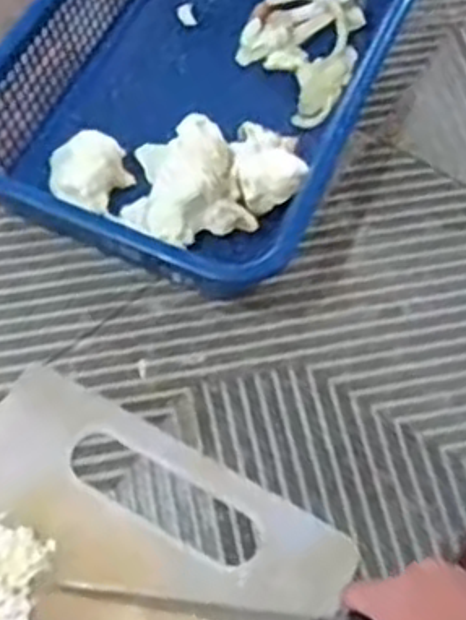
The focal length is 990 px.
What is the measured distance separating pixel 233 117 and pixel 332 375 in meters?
0.23

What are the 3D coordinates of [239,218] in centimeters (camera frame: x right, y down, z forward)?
(0.5, -6.6, 70.1)

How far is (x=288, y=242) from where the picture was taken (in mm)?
640

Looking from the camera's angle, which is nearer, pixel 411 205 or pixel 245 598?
pixel 245 598

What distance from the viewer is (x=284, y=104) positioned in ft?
2.54

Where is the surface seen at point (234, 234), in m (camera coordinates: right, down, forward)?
(0.001, -0.055, 0.710)

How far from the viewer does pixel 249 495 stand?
2.123ft

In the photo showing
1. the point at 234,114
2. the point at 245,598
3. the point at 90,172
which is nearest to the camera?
the point at 245,598

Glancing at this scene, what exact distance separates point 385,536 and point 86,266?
27.5 cm

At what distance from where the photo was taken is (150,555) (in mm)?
623

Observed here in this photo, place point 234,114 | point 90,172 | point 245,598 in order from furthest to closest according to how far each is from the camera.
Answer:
point 234,114 > point 90,172 > point 245,598

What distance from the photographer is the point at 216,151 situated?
28.16 inches

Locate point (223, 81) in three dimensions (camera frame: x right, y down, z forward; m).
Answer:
(-0.008, -0.186, 0.790)

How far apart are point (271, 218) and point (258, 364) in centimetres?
10.5

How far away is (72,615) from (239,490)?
126 mm

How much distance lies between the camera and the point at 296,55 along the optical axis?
77.8cm

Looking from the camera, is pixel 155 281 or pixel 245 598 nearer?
pixel 245 598

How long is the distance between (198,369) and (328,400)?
0.296ft

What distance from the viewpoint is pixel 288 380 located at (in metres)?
0.68

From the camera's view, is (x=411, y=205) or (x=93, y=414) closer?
(x=93, y=414)

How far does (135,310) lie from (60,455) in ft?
0.38

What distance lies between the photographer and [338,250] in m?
0.73

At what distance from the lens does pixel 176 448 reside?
657mm
